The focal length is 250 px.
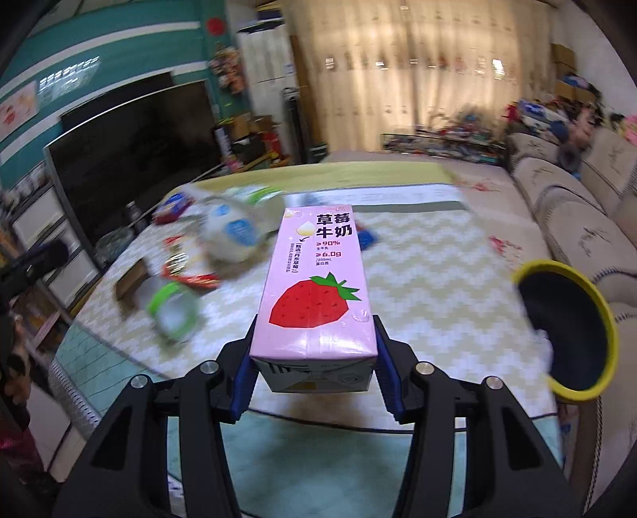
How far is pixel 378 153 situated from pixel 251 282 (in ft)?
8.341

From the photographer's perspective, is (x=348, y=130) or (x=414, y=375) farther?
(x=348, y=130)

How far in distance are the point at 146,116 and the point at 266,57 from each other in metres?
1.457

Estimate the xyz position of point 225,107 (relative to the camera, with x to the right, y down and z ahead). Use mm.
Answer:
(-960, -1621, 2098)

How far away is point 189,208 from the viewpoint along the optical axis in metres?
0.483

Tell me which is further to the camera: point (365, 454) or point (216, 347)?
point (216, 347)

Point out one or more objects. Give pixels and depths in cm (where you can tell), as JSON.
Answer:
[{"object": "yellow-rimmed bin", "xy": [605, 319]}, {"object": "table", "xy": [438, 279], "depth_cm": 23.1}, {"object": "pink strawberry milk carton", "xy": [315, 287], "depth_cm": 11.2}]

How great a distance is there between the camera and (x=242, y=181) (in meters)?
0.496

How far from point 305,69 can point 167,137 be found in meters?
1.841

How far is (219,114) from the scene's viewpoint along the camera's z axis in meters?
2.067

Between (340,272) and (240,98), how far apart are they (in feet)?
9.509

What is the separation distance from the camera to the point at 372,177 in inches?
16.10

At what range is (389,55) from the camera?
1.901m

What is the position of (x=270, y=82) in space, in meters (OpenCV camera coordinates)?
(-0.492, -1.916, 2.093)

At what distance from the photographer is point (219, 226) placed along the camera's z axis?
25.5 centimetres

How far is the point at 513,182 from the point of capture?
150.0cm

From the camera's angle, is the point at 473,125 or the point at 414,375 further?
the point at 473,125

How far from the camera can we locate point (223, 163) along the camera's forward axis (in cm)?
199.5
